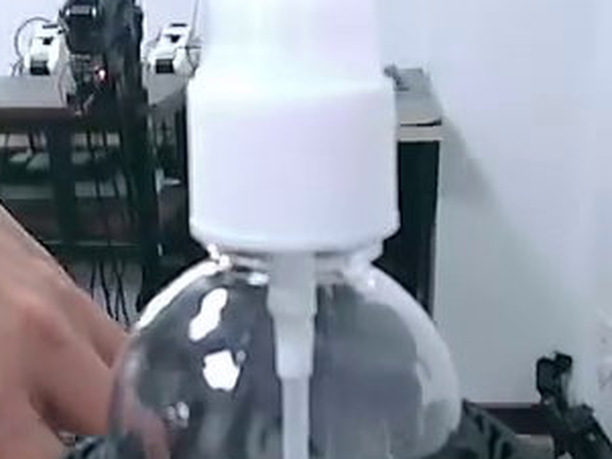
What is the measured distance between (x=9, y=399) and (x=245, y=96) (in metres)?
0.201

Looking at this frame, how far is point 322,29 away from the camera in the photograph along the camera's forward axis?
107 mm

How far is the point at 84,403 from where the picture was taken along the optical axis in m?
0.293

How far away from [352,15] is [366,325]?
3.7 cm

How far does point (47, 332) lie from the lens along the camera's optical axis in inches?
11.33

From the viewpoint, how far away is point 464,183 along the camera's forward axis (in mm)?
1892

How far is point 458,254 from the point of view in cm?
193.1

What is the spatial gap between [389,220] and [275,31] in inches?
1.03

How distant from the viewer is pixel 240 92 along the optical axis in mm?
108

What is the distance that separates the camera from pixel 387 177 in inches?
4.45

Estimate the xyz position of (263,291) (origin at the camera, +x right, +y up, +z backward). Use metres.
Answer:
(-0.005, -0.008, -0.112)

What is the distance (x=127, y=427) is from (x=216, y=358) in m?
0.016

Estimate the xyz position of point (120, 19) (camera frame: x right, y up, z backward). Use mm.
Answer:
(-241, 274, -1229)

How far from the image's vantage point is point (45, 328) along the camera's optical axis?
0.288m

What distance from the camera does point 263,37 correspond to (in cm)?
10.7

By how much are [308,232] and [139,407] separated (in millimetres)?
31

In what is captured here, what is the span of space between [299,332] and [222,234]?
0.015 m

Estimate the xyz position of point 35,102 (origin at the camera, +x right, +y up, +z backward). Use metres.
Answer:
(-0.391, 0.183, -1.358)
